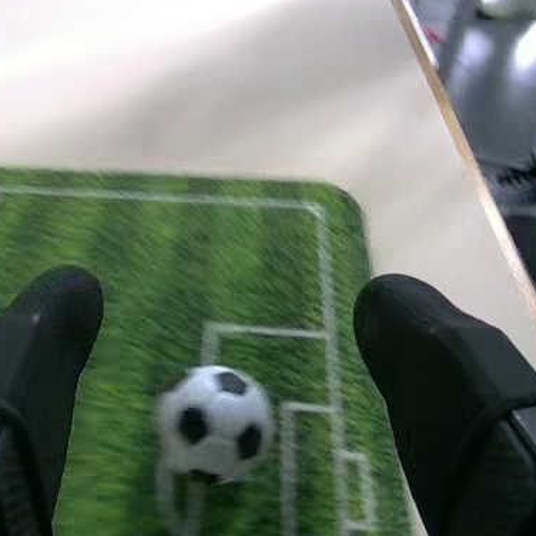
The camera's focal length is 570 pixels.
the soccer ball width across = 0.023 meters
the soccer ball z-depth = 0.109 meters
